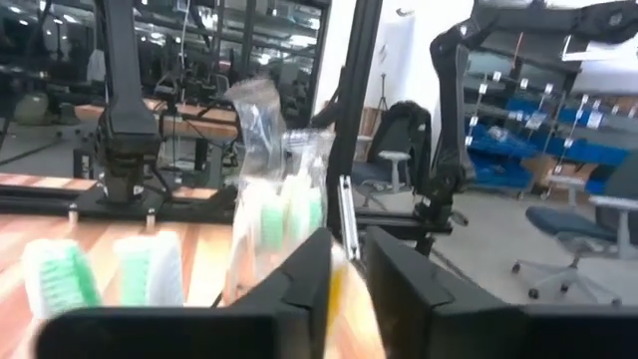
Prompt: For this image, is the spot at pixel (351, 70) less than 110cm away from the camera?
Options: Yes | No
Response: Yes

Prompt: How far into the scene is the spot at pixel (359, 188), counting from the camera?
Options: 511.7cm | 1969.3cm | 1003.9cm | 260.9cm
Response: 260.9cm

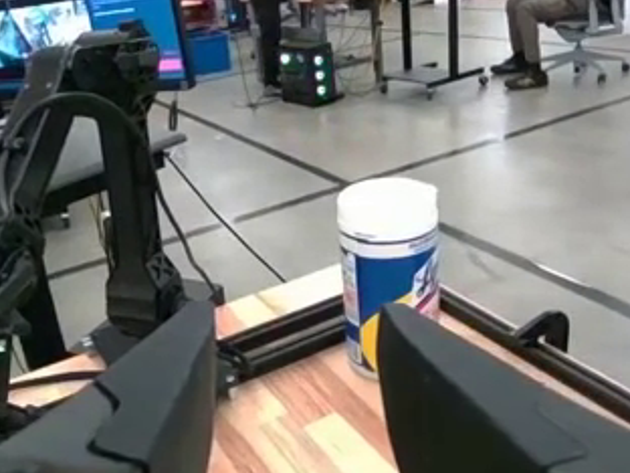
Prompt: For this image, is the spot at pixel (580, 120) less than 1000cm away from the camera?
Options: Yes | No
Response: Yes

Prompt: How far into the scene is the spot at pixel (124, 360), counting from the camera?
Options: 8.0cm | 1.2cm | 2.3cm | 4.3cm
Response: 8.0cm

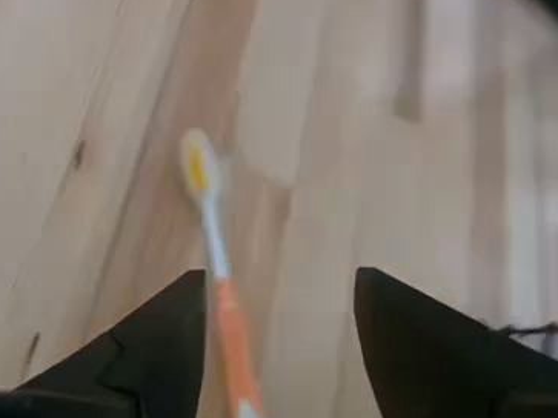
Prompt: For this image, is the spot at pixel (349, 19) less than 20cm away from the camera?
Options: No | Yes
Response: No

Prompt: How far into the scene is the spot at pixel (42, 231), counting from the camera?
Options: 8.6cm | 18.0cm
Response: 18.0cm

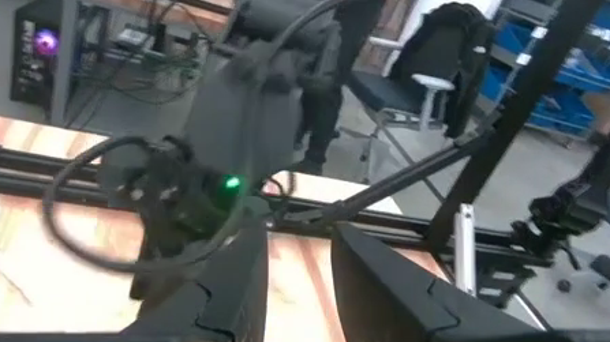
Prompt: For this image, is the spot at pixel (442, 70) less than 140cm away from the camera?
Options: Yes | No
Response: No

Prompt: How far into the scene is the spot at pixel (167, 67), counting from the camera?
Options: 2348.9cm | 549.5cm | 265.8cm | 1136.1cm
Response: 265.8cm

